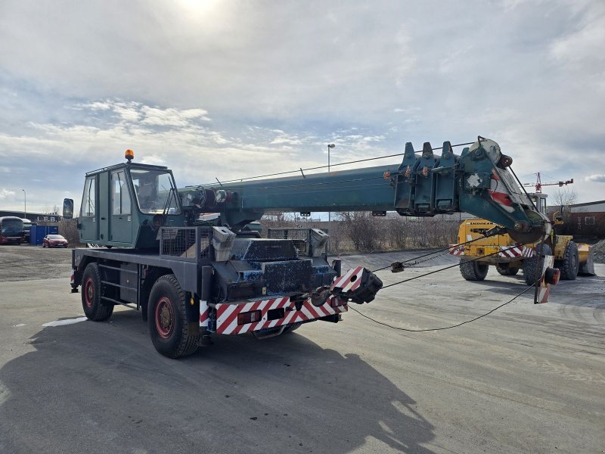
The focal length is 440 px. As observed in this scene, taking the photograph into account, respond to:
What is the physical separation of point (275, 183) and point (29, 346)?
173 inches

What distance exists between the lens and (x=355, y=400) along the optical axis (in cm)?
458

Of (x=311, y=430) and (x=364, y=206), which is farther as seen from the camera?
(x=364, y=206)

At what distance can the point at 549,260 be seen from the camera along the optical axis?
5.49 metres

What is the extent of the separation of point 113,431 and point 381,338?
4.28m

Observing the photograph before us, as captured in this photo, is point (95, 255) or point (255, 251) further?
point (95, 255)

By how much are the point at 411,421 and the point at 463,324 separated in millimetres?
4510

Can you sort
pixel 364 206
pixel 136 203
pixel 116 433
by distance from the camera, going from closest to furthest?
pixel 116 433
pixel 364 206
pixel 136 203

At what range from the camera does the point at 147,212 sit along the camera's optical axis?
7438 millimetres

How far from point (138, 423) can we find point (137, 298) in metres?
3.23

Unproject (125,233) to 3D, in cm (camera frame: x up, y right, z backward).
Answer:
(-11, -303, -762)

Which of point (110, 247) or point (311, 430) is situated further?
point (110, 247)

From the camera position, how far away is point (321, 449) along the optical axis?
3.60m

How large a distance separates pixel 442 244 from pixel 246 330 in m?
29.6

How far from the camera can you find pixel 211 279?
5543 millimetres

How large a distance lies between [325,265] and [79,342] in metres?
3.99

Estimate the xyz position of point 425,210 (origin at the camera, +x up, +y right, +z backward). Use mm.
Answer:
(193, 1456, -5262)

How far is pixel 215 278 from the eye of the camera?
555cm

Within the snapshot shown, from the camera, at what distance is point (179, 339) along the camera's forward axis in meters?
5.74

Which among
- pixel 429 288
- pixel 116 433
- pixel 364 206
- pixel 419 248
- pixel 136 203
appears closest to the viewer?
pixel 116 433

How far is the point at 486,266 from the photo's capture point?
1539 centimetres

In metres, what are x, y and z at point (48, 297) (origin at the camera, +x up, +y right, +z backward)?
(-1.80, -6.48, -11.31)

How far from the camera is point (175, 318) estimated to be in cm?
580
